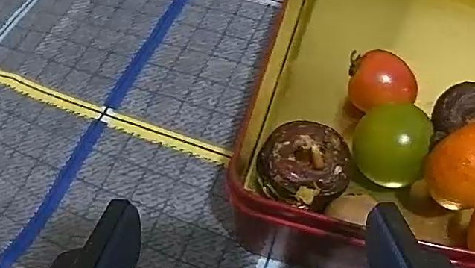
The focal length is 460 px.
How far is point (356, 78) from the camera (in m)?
0.208
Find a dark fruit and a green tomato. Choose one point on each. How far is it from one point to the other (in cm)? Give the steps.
Dark fruit: at (304, 161), depth ~ 18.0 cm
Green tomato: at (391, 141), depth ~ 17.9 cm
Difference across the image ~ 3.6 cm
Depth difference = 18.0 - 17.9 = 0.1 cm
Total distance = sqrt(difference across the image**2 + depth difference**2) = sqrt(3.6**2 + 0.1**2) = 3.6 cm
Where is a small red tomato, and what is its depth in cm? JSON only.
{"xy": [379, 77], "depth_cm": 20.2}
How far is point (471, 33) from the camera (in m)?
0.257
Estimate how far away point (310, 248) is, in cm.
15.6
